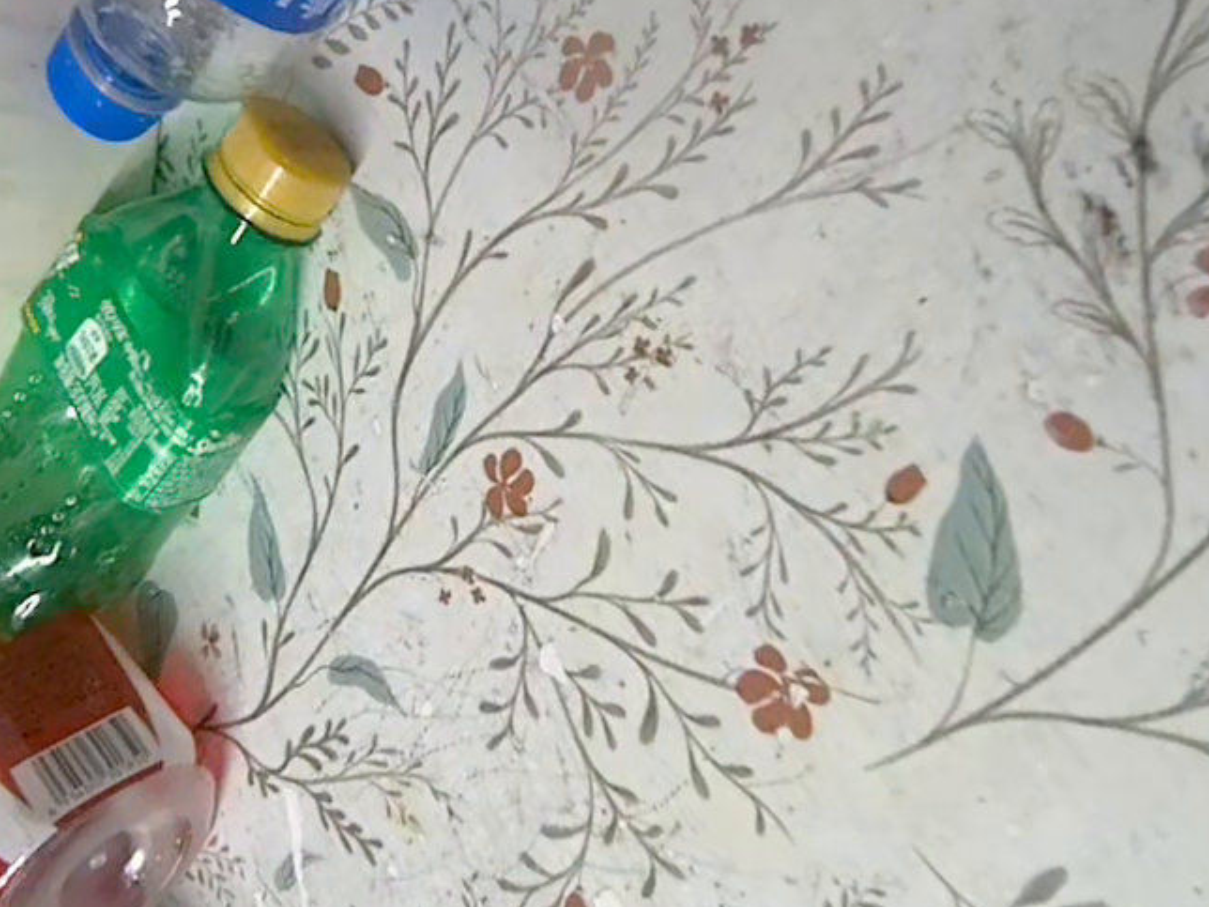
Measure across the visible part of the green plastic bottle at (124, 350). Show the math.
True span ~ 6.7 cm
Edges: (38, 289), (248, 438)
Span in pixels = sqrt((248 - 38)**2 + (438 - 289)**2) = 257 px
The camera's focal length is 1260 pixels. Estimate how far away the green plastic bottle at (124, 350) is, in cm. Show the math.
Depth = focal length * true span / span in pixels = 1260 * 6.7 / 257 = 32.8 cm
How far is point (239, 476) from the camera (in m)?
0.349
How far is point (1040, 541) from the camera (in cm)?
21.7
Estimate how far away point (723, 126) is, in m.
0.248
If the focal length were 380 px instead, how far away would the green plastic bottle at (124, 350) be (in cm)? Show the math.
Depth = focal length * true span / span in pixels = 380 * 6.7 / 257 = 9.9 cm
